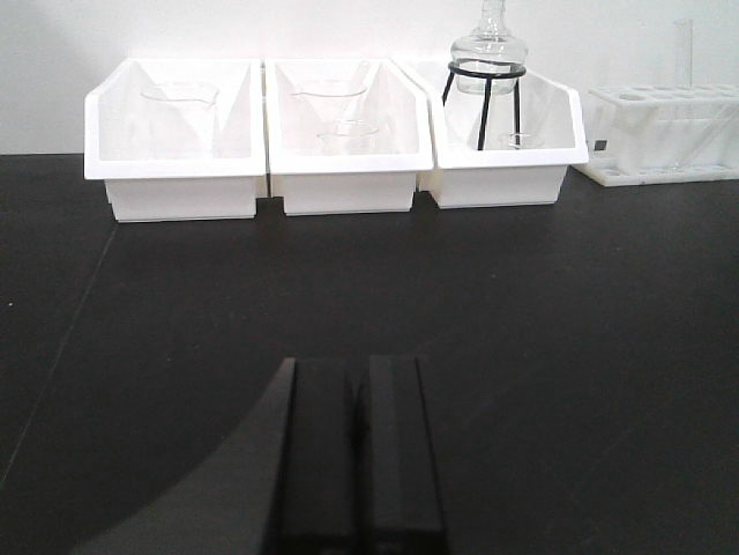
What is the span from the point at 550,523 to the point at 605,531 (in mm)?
25

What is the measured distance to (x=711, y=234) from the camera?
1.851 feet

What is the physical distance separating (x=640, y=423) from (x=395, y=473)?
1.010ft

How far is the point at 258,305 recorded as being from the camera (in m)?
0.432

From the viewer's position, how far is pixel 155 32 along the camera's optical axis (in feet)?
2.196

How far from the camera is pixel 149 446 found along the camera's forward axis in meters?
0.310

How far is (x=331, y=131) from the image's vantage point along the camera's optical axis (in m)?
0.709

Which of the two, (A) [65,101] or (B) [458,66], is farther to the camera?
(A) [65,101]

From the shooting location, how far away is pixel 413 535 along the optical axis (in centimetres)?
7.2

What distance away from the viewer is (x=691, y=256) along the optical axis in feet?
1.715

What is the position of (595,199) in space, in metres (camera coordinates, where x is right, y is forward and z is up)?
(0.262, 0.633, 0.060)

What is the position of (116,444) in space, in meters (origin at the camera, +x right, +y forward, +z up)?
(-0.129, 0.312, -0.103)

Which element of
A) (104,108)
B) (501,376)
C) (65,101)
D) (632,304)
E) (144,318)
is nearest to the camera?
(501,376)

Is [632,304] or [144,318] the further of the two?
[632,304]

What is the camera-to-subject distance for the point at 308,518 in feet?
0.240

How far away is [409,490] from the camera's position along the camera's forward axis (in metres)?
0.078

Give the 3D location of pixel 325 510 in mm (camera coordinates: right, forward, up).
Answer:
(-4, 75, -33)

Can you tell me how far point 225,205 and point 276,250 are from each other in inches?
3.33

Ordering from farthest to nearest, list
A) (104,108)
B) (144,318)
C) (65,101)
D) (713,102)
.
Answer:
1. (65,101)
2. (713,102)
3. (104,108)
4. (144,318)

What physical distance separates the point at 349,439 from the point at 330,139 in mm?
646

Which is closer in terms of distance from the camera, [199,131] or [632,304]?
[632,304]

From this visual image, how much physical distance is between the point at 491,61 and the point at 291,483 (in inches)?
22.38

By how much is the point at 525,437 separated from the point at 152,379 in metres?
0.225
